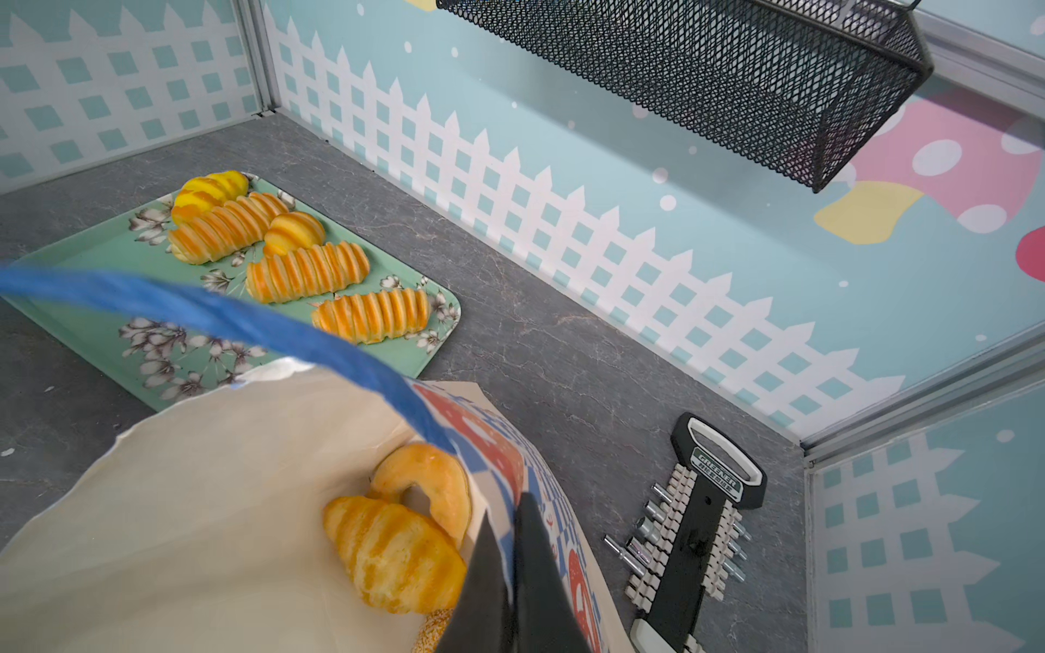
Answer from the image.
Is the long ridged roll located at [324, 268] too wide for the jaws at an opening of 0.025 m?
Options: Yes | No
Yes
In which horizontal direction must the striped croissant located at [234, 225] be translated to be centred in the frame?
Options: right | left
right
The camera is staying still. Which way should the long ridged roll located at [324, 268] move so it's centred from side to side in the photo?
Options: right | left
right
